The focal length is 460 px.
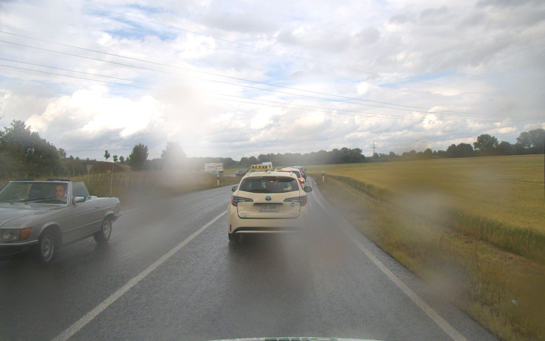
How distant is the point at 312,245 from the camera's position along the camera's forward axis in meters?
8.89

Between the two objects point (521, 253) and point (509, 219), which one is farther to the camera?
point (509, 219)

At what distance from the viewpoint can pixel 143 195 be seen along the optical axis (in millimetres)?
27360

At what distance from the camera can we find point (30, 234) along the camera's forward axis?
7.09m

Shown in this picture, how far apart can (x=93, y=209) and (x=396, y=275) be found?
560cm

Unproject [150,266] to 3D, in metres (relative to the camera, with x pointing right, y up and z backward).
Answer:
(-2.04, -1.51, -7.39)

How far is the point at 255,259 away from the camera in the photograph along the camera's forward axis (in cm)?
802

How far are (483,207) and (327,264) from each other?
1307 centimetres

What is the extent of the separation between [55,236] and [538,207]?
1724 centimetres

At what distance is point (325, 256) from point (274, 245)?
3.47ft

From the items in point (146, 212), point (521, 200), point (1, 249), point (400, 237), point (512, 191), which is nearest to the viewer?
point (1, 249)

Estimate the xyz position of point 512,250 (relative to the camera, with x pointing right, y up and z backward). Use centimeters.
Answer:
(616, -205, -1197)

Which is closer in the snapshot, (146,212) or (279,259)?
(279,259)

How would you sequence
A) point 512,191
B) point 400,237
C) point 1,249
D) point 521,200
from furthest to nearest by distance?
point 512,191, point 521,200, point 400,237, point 1,249

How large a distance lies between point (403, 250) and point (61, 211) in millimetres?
6094

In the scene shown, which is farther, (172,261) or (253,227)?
(253,227)

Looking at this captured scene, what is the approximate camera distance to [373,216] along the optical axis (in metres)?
14.0

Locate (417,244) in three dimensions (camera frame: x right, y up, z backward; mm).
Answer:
(2818, -1471, -9224)

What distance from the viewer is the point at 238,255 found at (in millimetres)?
8398

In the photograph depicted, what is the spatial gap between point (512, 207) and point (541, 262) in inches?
309

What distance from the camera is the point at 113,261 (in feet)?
25.5

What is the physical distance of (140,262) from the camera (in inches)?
294

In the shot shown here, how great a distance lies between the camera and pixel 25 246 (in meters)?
7.04
